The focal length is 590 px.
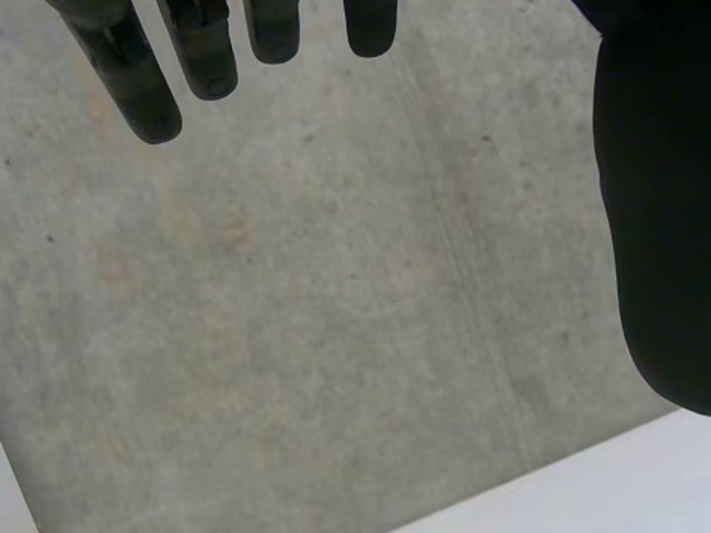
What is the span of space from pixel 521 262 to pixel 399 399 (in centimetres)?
23.3

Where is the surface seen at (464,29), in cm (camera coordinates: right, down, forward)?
(13.6, -29.3, 73.0)

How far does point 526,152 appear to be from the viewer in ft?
2.431

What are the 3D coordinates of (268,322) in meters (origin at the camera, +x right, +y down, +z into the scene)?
(-0.102, 0.068, 0.711)

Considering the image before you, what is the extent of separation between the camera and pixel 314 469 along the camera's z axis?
0.720m

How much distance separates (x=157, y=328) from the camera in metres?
0.698

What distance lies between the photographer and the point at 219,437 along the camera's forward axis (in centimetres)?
70.7

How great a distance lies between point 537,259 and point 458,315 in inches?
4.93

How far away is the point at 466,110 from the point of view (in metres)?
0.732

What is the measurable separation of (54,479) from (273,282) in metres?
0.334

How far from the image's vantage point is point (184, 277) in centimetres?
70.0

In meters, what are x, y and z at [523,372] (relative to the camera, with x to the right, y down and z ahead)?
(0.217, 0.137, 0.747)

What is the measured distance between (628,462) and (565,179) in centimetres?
36.0

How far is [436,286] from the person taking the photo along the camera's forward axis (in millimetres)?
732

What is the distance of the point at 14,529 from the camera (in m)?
0.637

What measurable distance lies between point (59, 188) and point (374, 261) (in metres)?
0.365

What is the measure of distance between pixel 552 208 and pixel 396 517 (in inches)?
17.29

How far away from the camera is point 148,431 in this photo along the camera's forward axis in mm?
698
